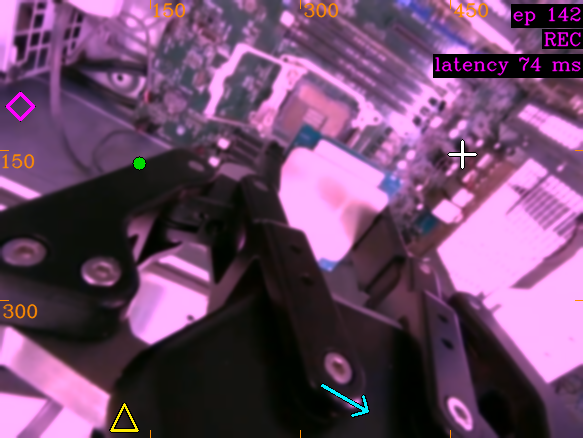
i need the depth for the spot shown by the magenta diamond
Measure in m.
approx. 0.267 m
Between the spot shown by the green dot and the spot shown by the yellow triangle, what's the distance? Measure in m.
approx. 0.066 m
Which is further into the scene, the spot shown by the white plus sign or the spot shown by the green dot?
the spot shown by the white plus sign
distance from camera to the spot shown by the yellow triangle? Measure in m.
approx. 0.051 m
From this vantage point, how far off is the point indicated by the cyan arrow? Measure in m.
approx. 0.066 m
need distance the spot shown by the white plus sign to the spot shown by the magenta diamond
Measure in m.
approx. 0.362 m
